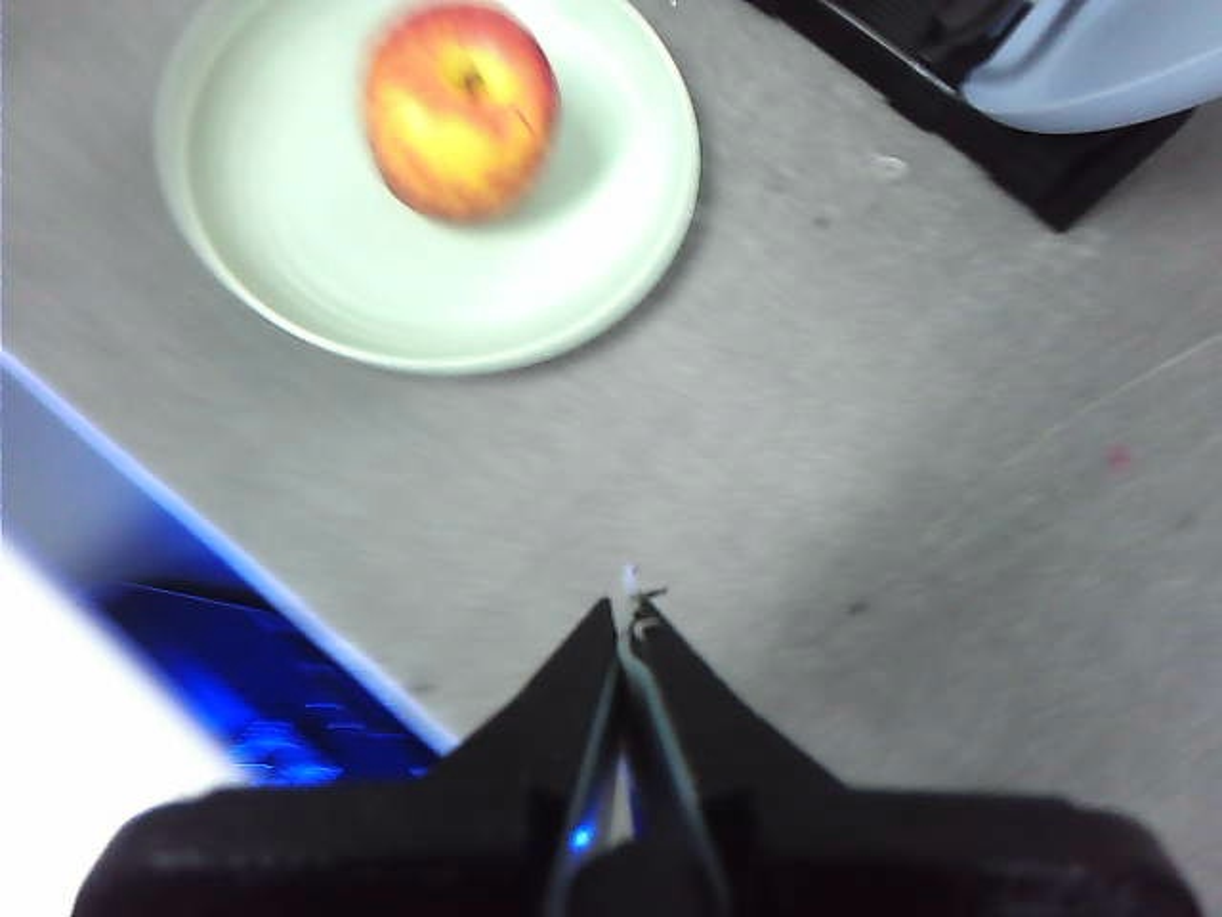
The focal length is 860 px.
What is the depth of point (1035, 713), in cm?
32.5
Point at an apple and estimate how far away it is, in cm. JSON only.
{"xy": [461, 107], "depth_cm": 28.9}
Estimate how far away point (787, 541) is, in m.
0.331
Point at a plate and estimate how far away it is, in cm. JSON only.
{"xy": [575, 251], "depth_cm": 35.4}
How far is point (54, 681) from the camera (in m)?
0.277
